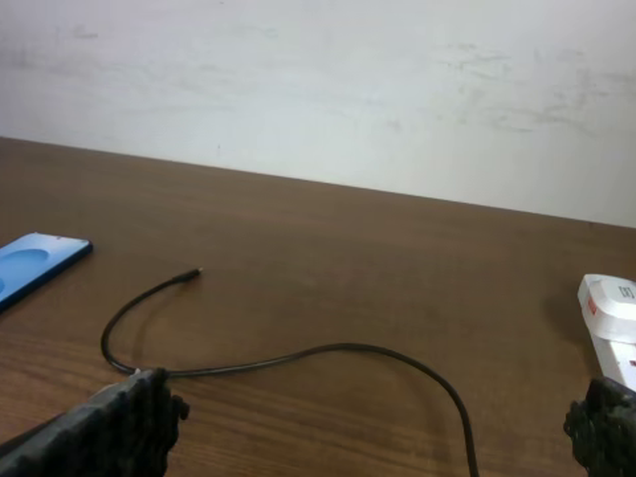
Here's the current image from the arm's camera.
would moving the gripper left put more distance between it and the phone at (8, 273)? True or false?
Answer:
false
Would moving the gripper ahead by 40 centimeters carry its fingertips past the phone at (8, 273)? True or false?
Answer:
true
